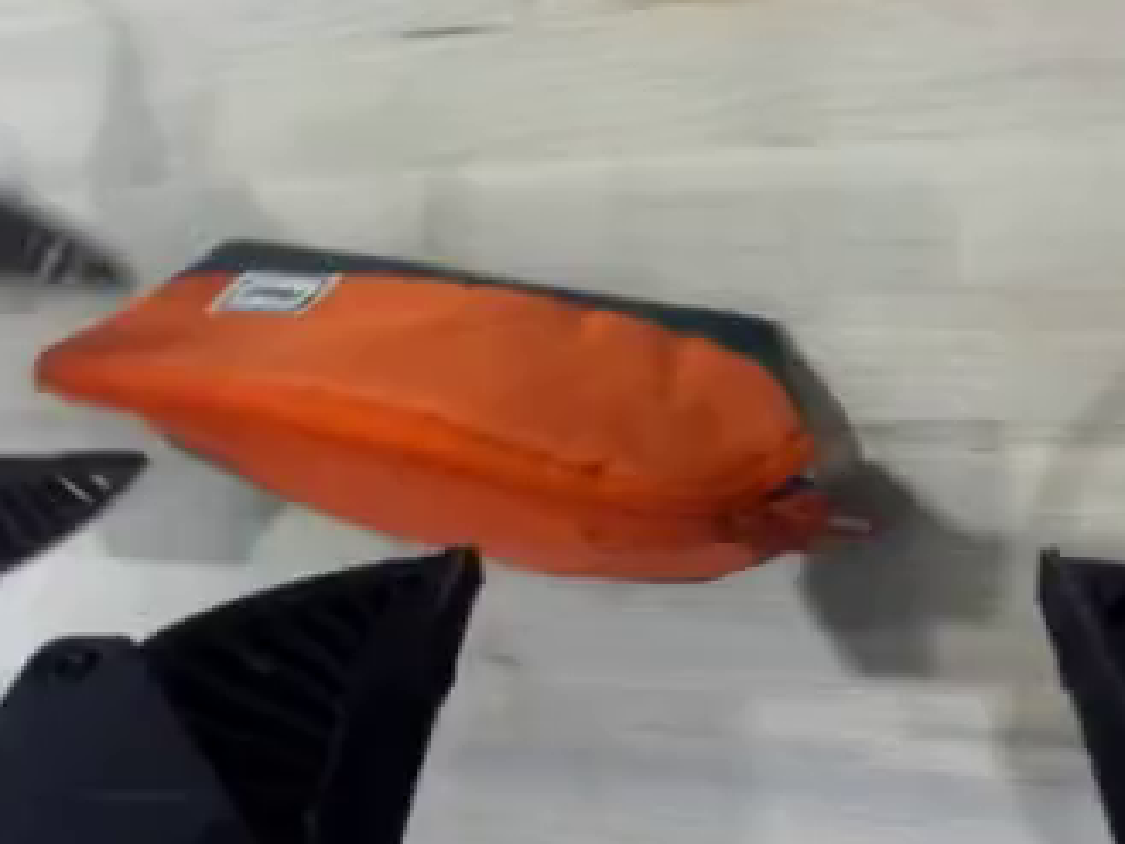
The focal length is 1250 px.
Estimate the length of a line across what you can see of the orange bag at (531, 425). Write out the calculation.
True size ≈ 22.5 cm
Edge pixels: (51, 352), (808, 468)
Size in pixels = √((808 - 51)² + (468 - 352)²) = 766 px
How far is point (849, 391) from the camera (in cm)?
38.2
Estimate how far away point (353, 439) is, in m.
0.33
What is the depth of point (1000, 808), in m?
0.38
